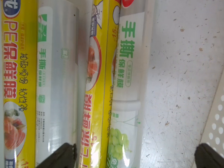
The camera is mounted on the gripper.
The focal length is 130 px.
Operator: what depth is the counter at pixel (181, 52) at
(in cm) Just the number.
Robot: 19.7
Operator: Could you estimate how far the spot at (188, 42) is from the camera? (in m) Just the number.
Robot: 0.194
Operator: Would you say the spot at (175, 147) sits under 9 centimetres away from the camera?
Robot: No.
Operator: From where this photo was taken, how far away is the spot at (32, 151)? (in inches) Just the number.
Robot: 7.8
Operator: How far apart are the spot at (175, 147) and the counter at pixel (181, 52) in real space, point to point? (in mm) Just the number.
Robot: 151
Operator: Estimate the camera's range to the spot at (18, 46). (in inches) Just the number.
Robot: 7.3
